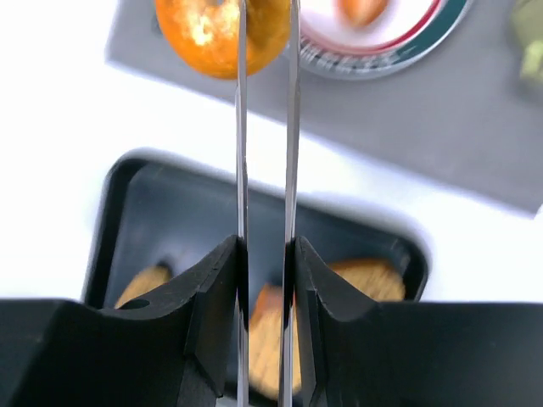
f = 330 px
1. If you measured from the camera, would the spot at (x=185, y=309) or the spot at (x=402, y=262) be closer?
spot at (x=185, y=309)
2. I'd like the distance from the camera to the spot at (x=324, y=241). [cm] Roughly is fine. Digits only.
35
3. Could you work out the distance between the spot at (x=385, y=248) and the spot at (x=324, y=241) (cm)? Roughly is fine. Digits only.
6
